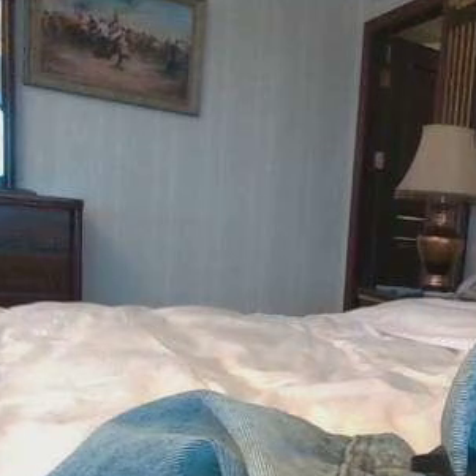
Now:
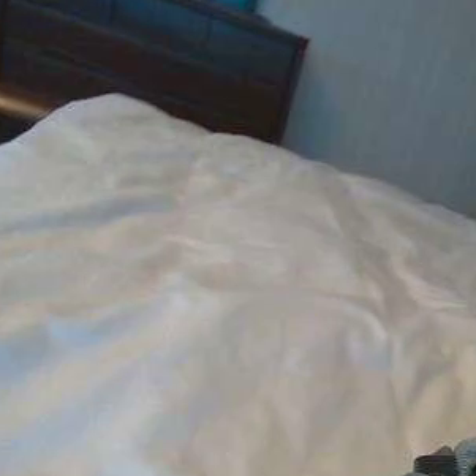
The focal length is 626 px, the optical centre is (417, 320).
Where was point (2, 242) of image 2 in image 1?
out of view
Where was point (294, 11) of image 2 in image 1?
[59, 177]
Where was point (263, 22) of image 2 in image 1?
[27, 195]
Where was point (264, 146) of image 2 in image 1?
[68, 305]
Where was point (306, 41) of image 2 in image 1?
[80, 202]
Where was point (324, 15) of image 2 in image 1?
[92, 173]
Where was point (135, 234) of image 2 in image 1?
out of view
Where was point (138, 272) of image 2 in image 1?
out of view
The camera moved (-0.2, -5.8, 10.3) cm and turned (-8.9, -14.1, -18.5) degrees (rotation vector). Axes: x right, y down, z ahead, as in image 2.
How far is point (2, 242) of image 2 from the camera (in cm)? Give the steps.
Same point in image 1: out of view, so can't triangulate
Depth ≈ 52.4 cm
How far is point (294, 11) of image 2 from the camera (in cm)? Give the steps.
Same point in image 1: (59, 177)
Lens distortion: small
With the camera's turn undone = (59, 177) rotated by (8.9, 14.1, 18.5) degrees = (299, 9)
Parallax in x = 299 - 294 = 5 px, too small to triangulate
Depth ≈ 305.1 cm
